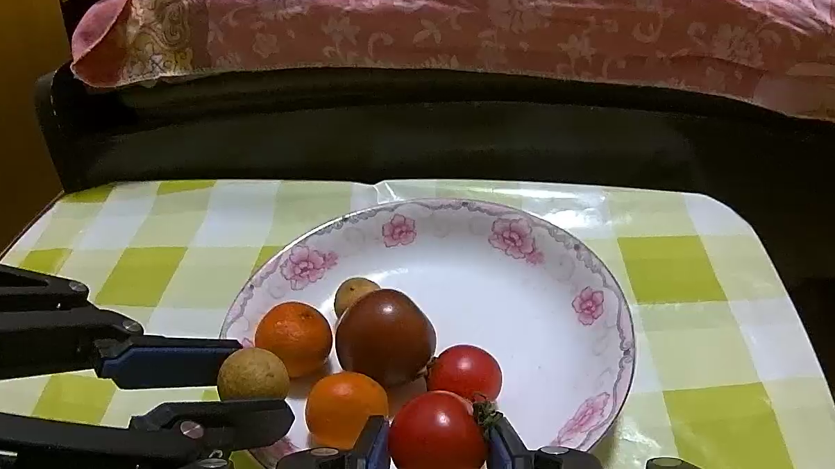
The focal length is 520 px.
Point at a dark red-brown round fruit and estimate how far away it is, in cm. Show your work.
Pixel: (383, 336)
Opposite edges: (341, 318), (432, 355)
Apparent size = √((432 - 341)² + (355 - 318)²) = 98 px
Real size ≈ 4.1 cm
Distance from the camera = focal length × real size / apparent size = 520 × 4.1 / 98 = 21.8 cm
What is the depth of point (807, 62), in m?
0.282
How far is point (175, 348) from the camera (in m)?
0.159
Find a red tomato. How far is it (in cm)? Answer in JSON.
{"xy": [437, 446], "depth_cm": 13.1}
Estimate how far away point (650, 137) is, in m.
0.332
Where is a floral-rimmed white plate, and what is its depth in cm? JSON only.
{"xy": [499, 280], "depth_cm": 26.4}
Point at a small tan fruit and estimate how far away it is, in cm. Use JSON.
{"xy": [252, 371], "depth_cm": 16.7}
